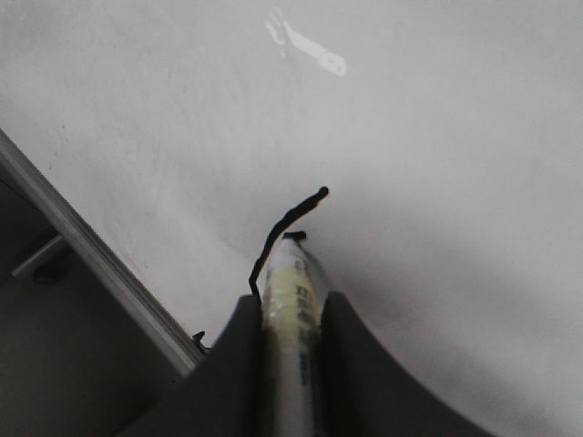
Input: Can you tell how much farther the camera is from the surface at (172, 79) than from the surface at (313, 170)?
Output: 3.6cm
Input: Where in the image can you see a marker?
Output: (290, 292)
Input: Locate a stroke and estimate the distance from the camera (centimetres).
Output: (282, 224), 19.0cm
